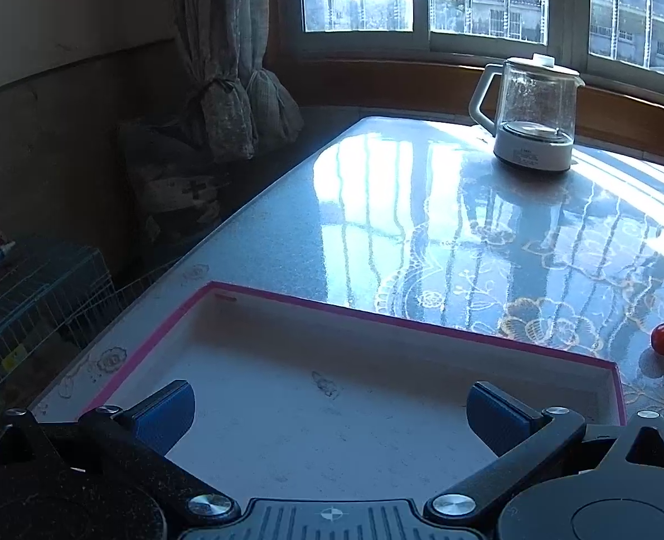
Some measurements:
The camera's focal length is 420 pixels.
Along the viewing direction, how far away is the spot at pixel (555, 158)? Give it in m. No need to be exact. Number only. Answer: 0.53
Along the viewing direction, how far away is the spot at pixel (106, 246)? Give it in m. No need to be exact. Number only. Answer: 1.48
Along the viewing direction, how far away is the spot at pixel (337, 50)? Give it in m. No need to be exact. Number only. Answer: 1.22
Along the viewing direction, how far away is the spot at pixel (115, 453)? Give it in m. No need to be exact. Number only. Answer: 0.07
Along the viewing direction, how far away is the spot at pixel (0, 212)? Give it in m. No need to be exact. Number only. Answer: 1.02
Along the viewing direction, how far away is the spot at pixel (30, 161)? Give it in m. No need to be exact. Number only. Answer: 1.09
